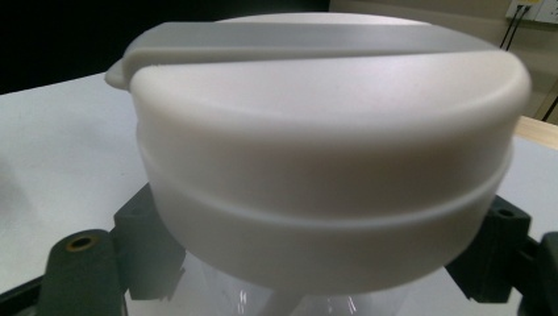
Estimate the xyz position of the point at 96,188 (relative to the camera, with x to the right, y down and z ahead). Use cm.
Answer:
(-12.8, 2.2, 19.9)

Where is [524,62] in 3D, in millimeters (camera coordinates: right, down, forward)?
(979, -379, 1131)

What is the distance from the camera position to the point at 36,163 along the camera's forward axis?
222 mm

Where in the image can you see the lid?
(329, 163)

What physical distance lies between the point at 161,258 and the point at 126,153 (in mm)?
190

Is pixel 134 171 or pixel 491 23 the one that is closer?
pixel 134 171

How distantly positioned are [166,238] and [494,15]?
4.852ft

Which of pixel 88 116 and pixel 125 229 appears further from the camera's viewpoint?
pixel 88 116

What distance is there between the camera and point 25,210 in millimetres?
185

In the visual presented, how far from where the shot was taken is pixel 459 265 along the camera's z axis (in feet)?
0.276

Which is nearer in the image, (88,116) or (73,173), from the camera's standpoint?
(73,173)

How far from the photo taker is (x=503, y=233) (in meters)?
0.072

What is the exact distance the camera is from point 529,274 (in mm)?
69

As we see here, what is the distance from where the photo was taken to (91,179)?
0.679 feet

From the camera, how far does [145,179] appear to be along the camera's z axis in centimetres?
20.8

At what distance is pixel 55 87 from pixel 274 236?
1.338ft

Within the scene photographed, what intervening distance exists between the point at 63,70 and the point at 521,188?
2.461 ft

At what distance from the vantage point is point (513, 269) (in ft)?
0.243
